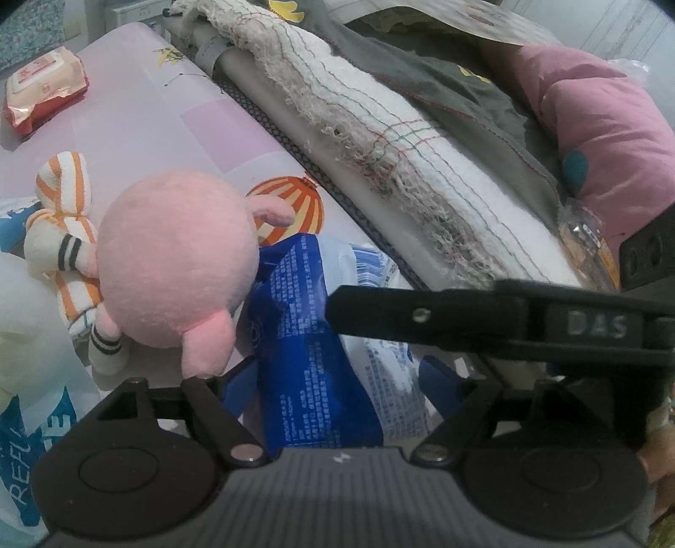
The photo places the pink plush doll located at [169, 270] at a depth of 10.9 cm.
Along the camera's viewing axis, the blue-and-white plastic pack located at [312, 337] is 13.1 cm out.
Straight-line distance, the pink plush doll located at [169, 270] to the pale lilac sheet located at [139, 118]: 22.5 cm.
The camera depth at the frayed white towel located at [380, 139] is 21.8 cm.
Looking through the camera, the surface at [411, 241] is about 22.4 cm away.
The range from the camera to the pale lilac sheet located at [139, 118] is 22.1 cm.
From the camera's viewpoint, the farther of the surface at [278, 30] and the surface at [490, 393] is the surface at [278, 30].
